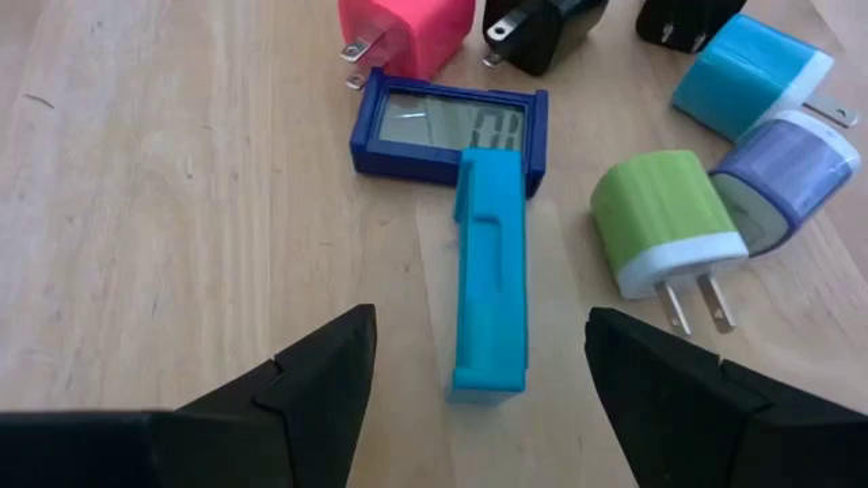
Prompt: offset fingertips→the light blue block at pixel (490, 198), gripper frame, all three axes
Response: 3 millimeters to the right, 28 millimeters up and 12 millimeters forward

